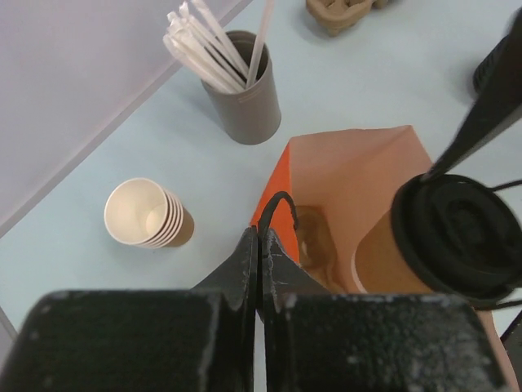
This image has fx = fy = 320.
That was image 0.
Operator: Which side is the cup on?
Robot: left
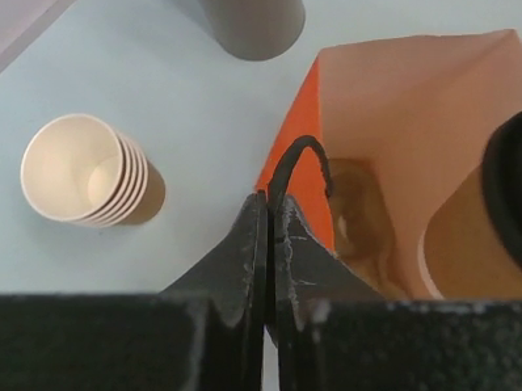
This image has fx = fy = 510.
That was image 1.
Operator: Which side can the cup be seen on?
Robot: left
